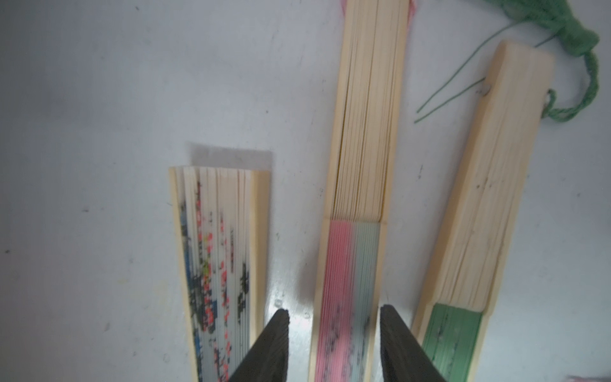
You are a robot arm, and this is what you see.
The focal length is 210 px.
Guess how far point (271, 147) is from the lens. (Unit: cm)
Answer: 10.1 cm
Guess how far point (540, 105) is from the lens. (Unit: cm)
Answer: 8.7 cm
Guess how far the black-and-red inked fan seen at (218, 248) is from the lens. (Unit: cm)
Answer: 9.1 cm
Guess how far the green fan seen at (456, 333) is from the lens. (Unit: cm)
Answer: 9.7 cm
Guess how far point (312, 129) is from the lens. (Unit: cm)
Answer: 10.0 cm
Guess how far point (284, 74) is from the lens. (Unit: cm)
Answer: 9.8 cm
